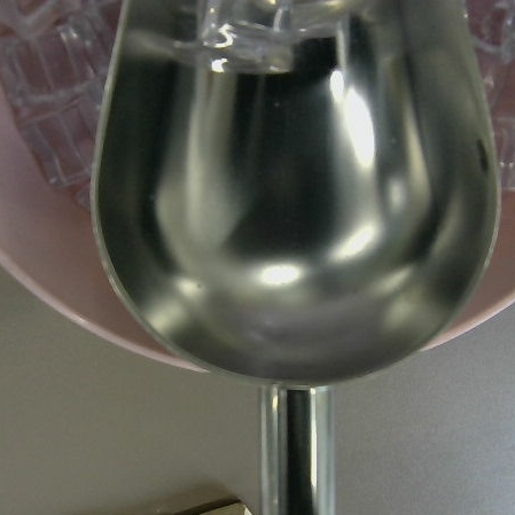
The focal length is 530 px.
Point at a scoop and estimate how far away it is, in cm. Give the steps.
Location: (295, 189)
Edges: (108, 274), (480, 274)
Size in the image = 480 − 108 = 372 px
Real size ≈ 8.6 cm
Distance = focal length × real size / size in the image = 530 × 8.6 / 372 = 12.3 cm
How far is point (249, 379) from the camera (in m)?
0.12
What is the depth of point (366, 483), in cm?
35.4
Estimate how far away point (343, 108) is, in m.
0.14
